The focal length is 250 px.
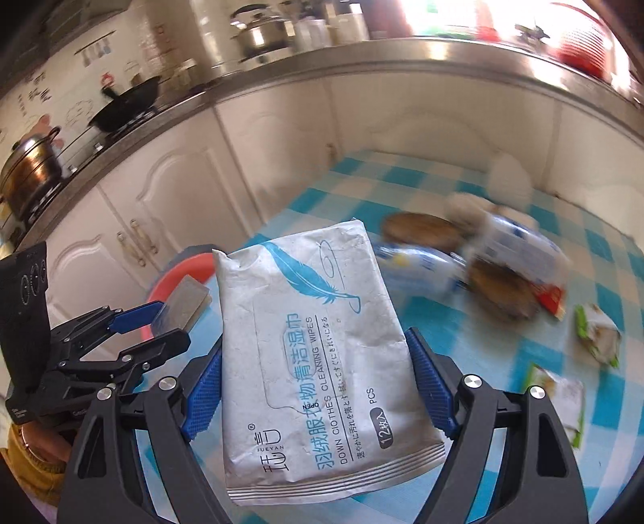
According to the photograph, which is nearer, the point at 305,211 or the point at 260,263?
the point at 260,263

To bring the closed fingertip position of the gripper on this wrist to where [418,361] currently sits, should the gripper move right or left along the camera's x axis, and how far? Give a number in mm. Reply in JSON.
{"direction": "right", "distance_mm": 37}

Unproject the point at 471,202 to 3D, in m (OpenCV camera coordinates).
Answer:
(0.147, -0.065, 0.211)

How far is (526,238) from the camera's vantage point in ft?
0.483

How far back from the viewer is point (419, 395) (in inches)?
3.37

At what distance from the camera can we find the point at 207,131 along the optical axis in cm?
60.8

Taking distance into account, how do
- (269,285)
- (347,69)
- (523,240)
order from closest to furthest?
(269,285) → (523,240) → (347,69)

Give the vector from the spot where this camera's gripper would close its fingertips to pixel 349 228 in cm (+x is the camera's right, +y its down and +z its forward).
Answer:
(1.3, -5.8, 0.3)

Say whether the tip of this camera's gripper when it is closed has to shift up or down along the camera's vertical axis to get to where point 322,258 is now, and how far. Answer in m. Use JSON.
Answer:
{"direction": "up", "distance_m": 0.041}

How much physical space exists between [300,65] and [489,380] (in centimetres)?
53.1

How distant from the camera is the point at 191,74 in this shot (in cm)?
68.2

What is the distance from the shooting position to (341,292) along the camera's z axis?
0.376ft

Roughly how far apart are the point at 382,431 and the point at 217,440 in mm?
157

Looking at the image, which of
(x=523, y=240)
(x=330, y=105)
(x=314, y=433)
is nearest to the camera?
(x=314, y=433)

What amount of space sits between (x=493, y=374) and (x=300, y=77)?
0.546 meters

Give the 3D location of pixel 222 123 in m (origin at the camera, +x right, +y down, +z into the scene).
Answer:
(-0.309, -0.442, 0.622)

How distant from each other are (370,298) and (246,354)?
2.36 inches

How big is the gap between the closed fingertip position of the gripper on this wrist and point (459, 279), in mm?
120

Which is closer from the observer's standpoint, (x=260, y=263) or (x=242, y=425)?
(x=242, y=425)

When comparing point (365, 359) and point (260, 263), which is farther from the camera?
point (260, 263)

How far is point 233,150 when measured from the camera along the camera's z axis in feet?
2.289

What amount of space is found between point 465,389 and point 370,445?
3.9 cm

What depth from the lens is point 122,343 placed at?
1.880ft

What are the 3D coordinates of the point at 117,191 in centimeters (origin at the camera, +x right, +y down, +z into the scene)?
(-53.8, -19.8, 45.8)

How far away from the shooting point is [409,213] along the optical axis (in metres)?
0.261

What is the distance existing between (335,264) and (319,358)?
0.154 feet

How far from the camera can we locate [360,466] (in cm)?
6.7
